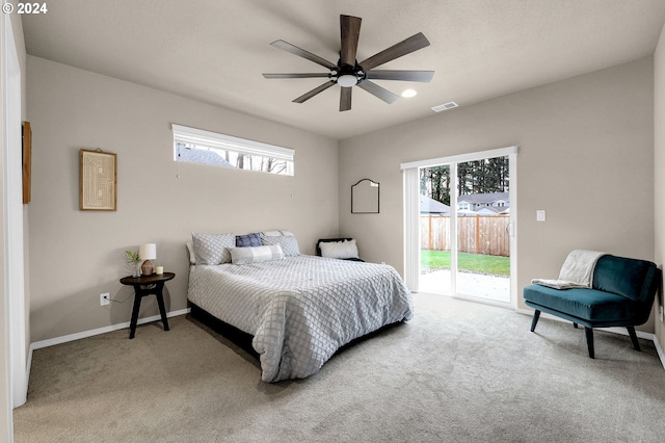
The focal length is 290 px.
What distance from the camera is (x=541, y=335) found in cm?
294

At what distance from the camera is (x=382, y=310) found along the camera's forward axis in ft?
9.84

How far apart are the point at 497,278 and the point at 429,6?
3311 millimetres

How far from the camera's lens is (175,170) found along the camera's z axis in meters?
3.61

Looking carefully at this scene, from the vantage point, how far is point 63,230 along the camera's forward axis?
288cm

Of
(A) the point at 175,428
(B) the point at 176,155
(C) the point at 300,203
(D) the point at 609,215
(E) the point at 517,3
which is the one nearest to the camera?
(A) the point at 175,428

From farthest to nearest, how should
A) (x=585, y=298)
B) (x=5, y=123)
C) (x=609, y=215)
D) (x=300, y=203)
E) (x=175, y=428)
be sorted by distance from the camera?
(x=300, y=203) > (x=609, y=215) > (x=585, y=298) > (x=175, y=428) > (x=5, y=123)

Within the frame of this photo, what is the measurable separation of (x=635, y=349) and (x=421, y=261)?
255 cm

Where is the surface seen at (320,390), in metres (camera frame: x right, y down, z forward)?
(-0.08, 1.18, 2.05)

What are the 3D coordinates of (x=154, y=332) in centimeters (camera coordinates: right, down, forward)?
(-188, 117, 309)

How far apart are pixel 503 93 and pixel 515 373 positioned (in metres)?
3.15

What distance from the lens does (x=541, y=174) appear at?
3430mm

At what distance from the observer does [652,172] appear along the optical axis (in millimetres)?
2803

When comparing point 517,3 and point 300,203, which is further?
point 300,203

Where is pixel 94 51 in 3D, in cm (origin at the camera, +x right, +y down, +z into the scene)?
(-217, -154, 266)

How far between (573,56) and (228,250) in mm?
4170

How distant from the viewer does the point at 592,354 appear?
2.46 meters

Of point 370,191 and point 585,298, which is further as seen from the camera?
point 370,191

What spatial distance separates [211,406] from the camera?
1882mm

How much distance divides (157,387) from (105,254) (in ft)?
5.78

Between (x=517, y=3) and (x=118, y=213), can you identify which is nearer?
(x=517, y=3)

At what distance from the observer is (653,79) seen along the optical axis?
9.13 feet

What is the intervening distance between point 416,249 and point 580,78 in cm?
287
